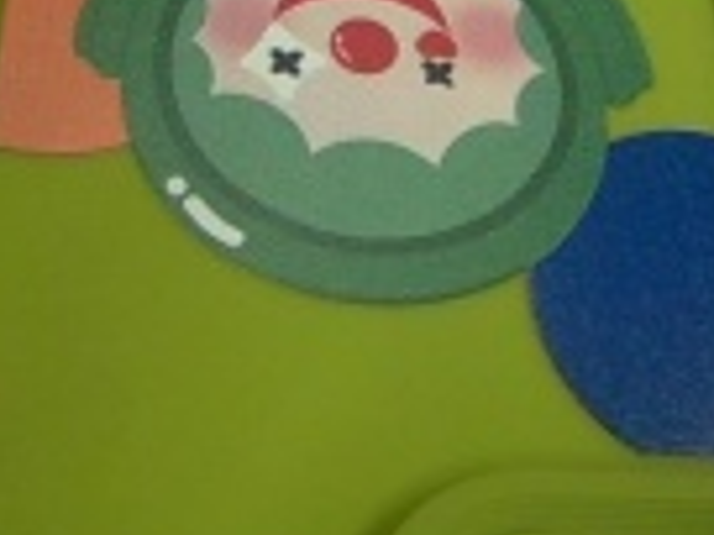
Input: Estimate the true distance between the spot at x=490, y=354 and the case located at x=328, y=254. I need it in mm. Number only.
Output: 13
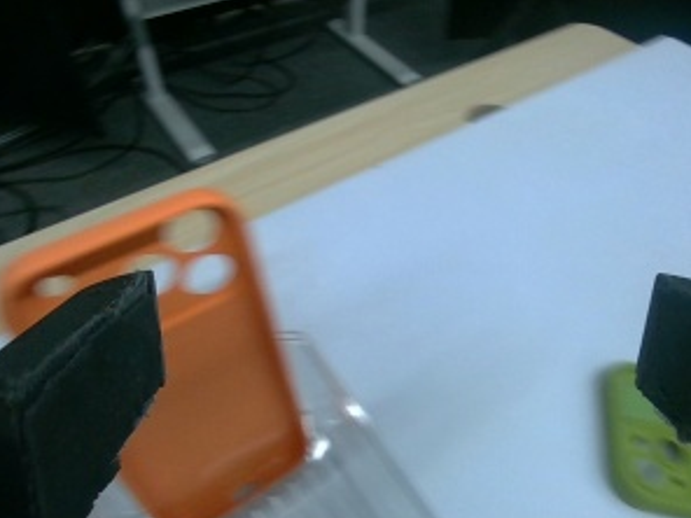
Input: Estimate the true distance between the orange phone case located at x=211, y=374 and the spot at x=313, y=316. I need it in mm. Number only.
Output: 114
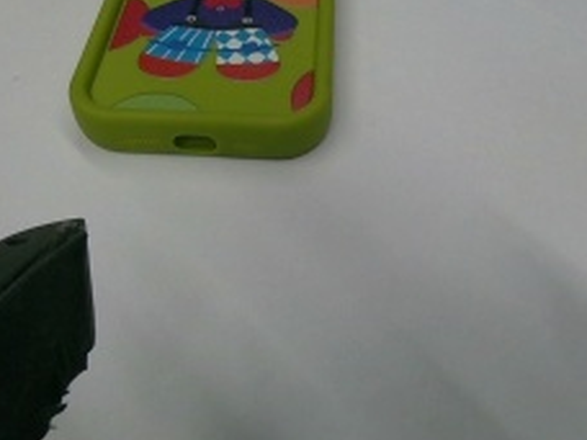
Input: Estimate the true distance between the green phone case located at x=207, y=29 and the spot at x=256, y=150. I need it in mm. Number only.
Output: 47
